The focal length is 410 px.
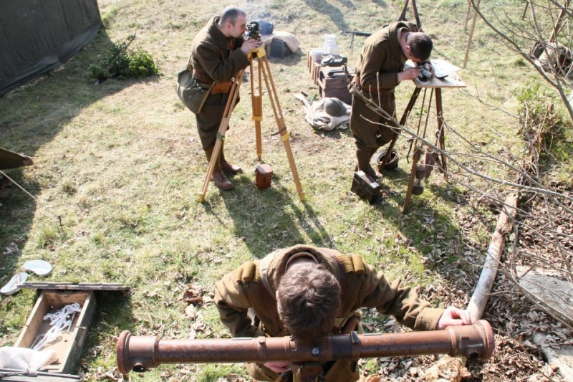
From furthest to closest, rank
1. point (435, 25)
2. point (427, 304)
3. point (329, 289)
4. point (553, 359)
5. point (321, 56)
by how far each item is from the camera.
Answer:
point (435, 25) → point (321, 56) → point (553, 359) → point (427, 304) → point (329, 289)

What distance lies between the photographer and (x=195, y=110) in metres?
5.24

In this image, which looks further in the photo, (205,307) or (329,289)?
(205,307)

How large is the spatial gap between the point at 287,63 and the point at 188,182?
223 inches

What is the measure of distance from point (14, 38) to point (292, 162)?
26.4 feet

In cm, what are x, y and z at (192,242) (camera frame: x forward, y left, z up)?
(514, 119, -65)

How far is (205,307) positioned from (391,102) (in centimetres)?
349

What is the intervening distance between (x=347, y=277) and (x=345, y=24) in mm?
12122

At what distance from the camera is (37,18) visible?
32.5 ft

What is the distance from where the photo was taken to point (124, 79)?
970 centimetres

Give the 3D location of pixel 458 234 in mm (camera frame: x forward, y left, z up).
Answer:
(5207, -2198, -551)

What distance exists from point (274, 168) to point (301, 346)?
4923mm

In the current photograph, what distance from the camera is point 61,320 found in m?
4.15

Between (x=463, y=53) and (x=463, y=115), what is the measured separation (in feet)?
13.0

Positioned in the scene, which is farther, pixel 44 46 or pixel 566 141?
pixel 44 46

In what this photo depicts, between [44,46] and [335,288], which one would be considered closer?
[335,288]

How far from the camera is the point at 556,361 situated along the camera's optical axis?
11.8 ft

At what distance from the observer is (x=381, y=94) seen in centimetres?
521

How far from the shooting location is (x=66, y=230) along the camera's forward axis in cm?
530

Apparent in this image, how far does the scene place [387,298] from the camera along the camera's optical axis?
8.30 feet

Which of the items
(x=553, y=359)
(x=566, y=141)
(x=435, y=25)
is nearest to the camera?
(x=553, y=359)

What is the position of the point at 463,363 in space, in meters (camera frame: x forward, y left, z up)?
(3.60, -1.56, -1.53)

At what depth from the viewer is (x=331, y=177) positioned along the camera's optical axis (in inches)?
250
